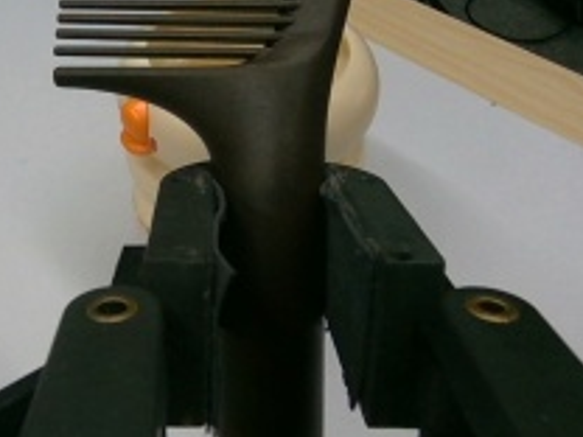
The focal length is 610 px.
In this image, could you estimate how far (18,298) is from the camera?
25.9cm

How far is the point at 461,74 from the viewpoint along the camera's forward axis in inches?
16.63

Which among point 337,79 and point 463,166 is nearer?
point 337,79

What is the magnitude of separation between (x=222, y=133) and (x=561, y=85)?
39.9cm

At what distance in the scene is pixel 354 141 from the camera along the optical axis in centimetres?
22.9

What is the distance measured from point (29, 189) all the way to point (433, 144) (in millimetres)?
218

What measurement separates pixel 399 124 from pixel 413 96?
0.029m

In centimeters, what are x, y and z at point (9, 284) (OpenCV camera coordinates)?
(-12.7, 3.0, 26.3)

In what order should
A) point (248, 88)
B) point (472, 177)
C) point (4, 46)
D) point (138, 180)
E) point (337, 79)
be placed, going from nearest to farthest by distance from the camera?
point (248, 88) → point (337, 79) → point (138, 180) → point (472, 177) → point (4, 46)

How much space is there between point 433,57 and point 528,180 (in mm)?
142

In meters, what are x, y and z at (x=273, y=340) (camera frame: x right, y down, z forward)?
(-0.003, 0.016, 0.084)

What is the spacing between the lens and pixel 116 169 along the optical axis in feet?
1.032

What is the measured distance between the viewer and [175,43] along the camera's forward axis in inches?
3.15

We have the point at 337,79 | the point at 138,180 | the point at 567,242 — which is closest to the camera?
the point at 337,79

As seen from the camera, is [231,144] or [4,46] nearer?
[231,144]

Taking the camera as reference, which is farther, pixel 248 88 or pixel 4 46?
pixel 4 46

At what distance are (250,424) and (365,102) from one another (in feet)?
0.531

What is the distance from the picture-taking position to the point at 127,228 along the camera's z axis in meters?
0.289

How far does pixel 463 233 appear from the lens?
0.991 ft

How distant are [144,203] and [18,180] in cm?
9.4

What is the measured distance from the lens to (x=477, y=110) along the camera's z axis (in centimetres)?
36.4

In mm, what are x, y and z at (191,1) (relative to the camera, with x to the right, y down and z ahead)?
(-13, -29, 80)

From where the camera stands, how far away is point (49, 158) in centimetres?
31.6
